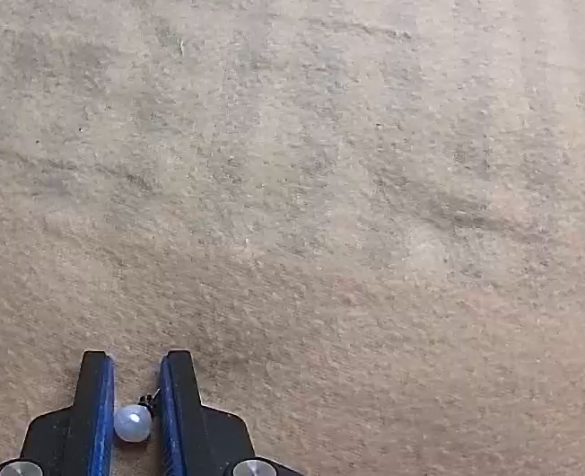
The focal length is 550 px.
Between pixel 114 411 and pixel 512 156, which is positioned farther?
pixel 512 156

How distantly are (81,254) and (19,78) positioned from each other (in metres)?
0.056

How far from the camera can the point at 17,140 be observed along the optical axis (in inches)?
5.12

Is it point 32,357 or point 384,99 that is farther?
point 384,99

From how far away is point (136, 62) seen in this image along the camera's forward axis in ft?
0.457

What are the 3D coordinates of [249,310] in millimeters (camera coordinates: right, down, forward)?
(-9, 16, 125)

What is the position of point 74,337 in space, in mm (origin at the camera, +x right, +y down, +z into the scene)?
(-49, 23, 119)

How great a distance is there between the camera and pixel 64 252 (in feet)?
0.406

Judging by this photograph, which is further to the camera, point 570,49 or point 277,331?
point 570,49

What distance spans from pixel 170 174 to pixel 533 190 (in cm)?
9.7

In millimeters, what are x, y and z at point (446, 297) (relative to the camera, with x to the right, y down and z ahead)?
(38, 14, 130)

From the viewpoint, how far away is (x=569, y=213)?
14.0 cm

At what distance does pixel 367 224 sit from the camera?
0.437ft

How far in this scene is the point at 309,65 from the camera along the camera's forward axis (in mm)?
144

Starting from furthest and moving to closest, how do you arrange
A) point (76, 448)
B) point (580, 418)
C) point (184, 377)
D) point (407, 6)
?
point (407, 6), point (580, 418), point (184, 377), point (76, 448)

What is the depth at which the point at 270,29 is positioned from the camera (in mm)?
146

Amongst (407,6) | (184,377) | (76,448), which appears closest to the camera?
(76,448)

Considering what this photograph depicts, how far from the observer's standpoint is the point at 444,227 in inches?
5.31

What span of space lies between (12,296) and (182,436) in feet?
0.204

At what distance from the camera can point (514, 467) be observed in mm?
121

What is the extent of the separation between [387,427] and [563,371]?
0.050 m

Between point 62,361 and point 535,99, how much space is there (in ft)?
0.479

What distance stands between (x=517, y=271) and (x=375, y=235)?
0.040m
